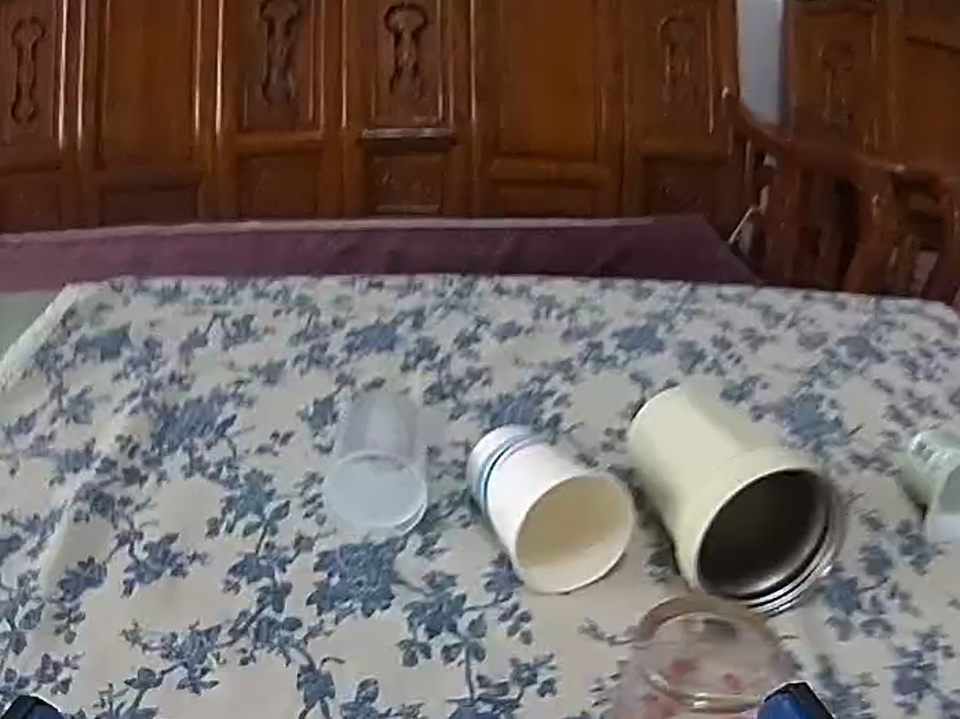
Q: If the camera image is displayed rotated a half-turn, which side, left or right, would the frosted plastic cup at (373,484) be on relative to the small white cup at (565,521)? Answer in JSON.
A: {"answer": "right"}
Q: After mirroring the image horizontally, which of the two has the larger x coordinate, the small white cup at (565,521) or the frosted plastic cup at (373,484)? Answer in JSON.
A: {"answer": "the frosted plastic cup"}
